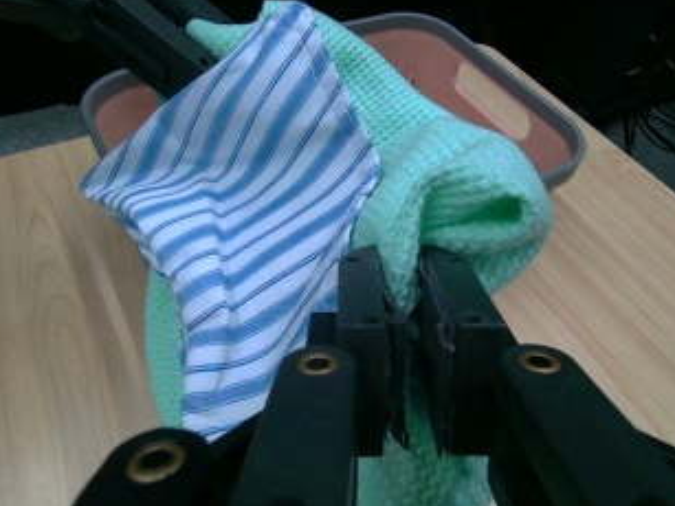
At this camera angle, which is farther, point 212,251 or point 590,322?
point 590,322

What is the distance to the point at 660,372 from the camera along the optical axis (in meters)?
0.296

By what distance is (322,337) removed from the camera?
8.6cm

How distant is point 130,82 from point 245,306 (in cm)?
23.1

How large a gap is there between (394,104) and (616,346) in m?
0.250

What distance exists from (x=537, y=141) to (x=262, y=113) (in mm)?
249

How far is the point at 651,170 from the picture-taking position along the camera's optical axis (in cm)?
145.9

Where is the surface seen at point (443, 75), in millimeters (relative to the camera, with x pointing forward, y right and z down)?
(384, 86, -144)

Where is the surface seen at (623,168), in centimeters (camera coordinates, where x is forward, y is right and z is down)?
(41.6, 25.7, -7.6)

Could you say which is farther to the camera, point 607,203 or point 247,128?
point 607,203

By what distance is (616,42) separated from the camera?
1.309 metres

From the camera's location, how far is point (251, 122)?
0.139m

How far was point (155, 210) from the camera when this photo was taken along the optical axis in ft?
0.463

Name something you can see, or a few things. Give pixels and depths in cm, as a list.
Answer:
- cloth weave [462, 188]: 10.3 cm

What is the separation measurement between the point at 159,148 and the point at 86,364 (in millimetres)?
184

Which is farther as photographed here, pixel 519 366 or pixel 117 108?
pixel 117 108

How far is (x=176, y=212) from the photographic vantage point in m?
0.142

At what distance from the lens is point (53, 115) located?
1292mm
